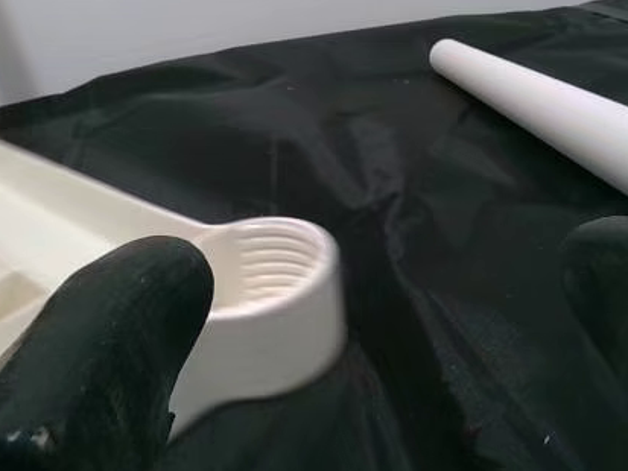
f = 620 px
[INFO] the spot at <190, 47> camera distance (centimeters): 50.3
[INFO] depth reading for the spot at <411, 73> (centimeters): 42.3
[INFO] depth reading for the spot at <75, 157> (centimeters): 38.5
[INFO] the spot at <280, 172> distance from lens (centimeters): 29.8
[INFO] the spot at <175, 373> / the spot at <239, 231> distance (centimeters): 11.9
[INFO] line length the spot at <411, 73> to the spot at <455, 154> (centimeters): 15.1
